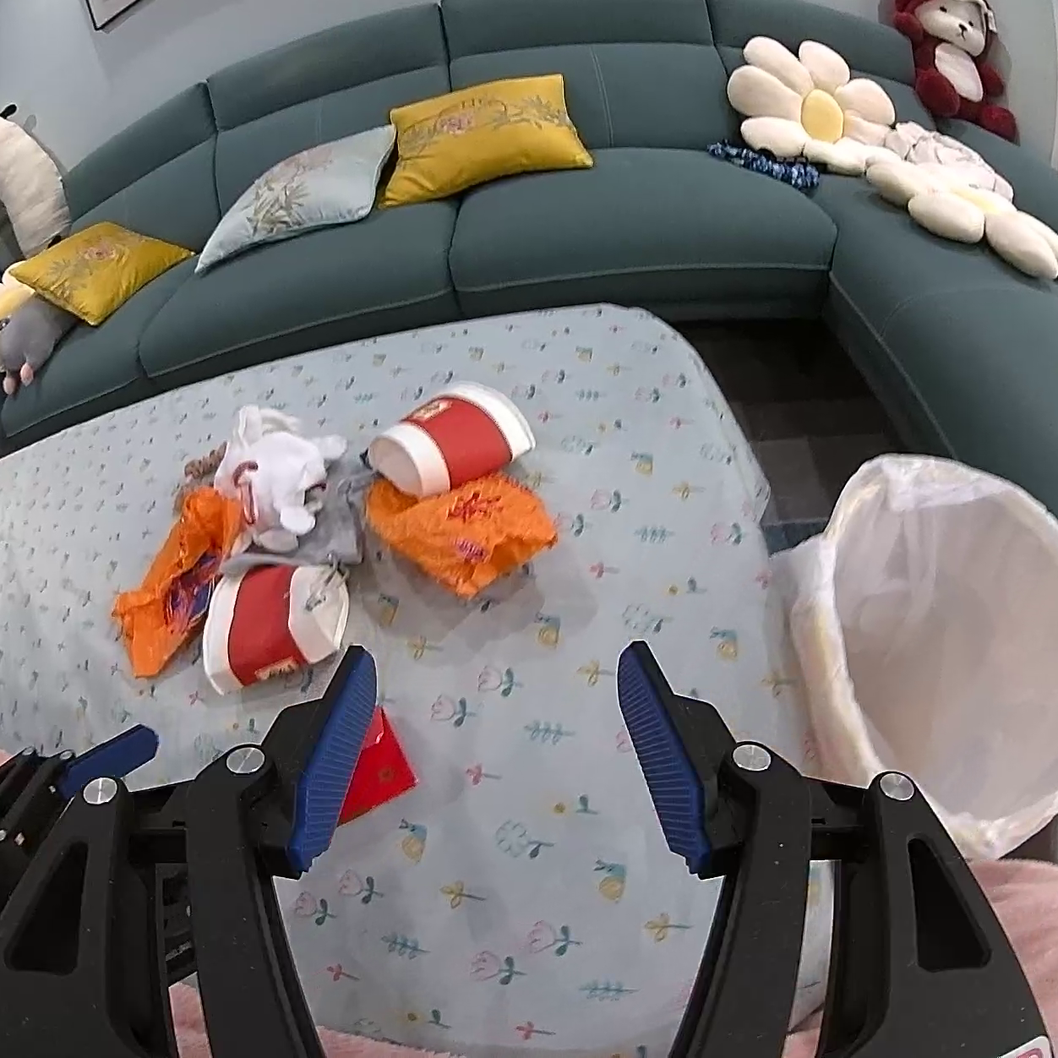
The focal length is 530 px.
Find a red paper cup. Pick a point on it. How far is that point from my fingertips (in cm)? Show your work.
Where the fingertips would meet: at (501, 672), depth: about 12.9 cm
Red paper cup: at (472, 430), depth: about 32.4 cm
Forward = object depth - fingertip depth = 32.4 - 12.9 = 19.5 cm
Right of the fingertips: about -1.6 cm
Down from the fingertips: about -9.7 cm
Distance = sqrt(forward^2 + right^2 + down^2) = sqrt(19.5^2 + (-1.6)^2 + (-9.7)^2) = 21.8 cm
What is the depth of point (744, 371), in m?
1.02
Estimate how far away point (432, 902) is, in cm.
20.4
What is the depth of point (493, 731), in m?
0.26
